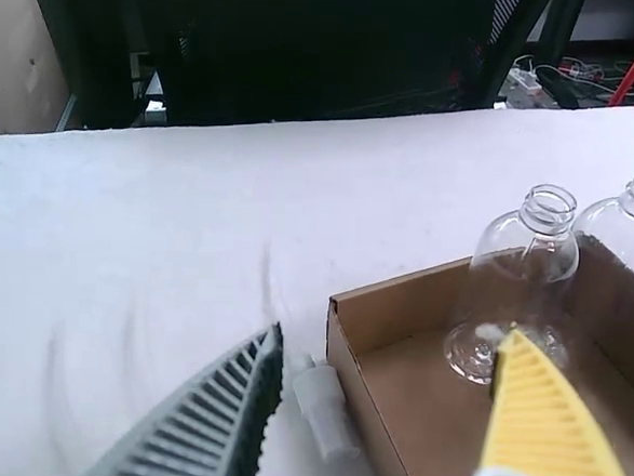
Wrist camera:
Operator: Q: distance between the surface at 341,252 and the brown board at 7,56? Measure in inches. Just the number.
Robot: 35
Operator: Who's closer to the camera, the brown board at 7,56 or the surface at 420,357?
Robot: surface at 420,357
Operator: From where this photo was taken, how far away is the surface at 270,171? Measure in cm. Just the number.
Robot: 36
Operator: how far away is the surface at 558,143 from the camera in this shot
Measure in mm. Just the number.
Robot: 383
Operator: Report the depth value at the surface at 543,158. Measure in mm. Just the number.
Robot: 370
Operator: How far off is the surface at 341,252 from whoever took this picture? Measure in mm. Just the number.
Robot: 306
